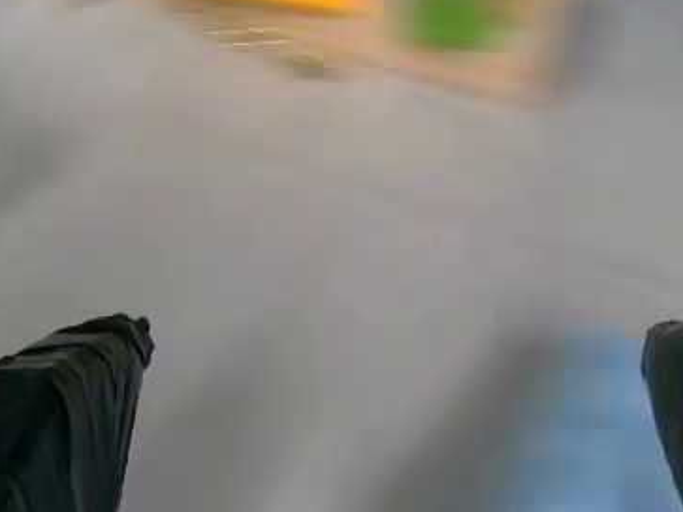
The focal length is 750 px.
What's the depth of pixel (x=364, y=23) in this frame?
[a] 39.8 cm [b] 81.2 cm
[a] 39.8 cm
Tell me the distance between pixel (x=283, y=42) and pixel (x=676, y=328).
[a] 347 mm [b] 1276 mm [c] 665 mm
[a] 347 mm
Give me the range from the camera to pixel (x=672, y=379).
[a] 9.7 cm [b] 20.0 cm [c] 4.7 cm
[a] 9.7 cm
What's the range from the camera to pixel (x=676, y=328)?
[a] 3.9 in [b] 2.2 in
[a] 3.9 in
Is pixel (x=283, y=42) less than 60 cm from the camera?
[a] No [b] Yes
[b] Yes
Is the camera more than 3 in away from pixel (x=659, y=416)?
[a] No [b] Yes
[b] Yes
